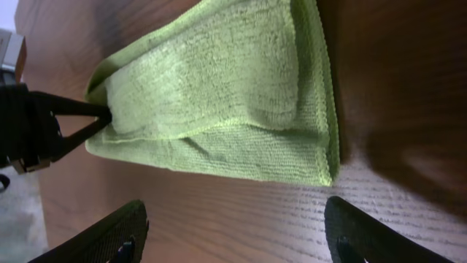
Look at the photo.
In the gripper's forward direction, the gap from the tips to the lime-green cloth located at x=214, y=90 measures 2.8 in.
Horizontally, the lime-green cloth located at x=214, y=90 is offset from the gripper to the left.
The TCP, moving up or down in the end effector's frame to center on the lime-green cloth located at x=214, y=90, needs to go 1.3 in up.
